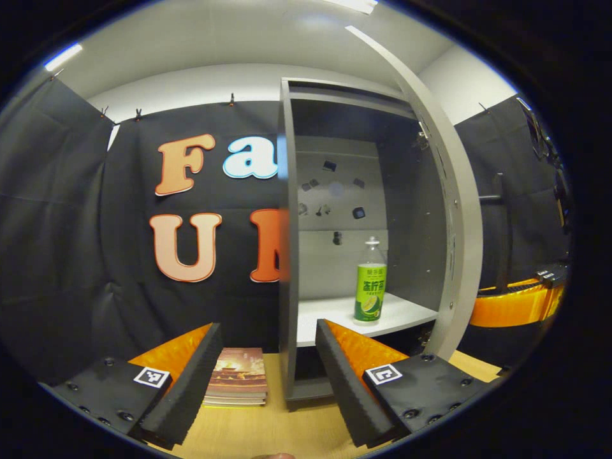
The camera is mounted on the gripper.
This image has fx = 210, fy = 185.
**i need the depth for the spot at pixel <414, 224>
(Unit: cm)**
Depth: 53.7 cm.

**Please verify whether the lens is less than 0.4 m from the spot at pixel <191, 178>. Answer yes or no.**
No.

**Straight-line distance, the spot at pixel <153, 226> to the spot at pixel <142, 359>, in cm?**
About 77.7 cm.

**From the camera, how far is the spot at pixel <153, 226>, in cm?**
63.8 cm or so.

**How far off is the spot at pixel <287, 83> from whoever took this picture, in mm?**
It's about 346 mm away.

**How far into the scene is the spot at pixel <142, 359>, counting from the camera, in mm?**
It's 60 mm away.

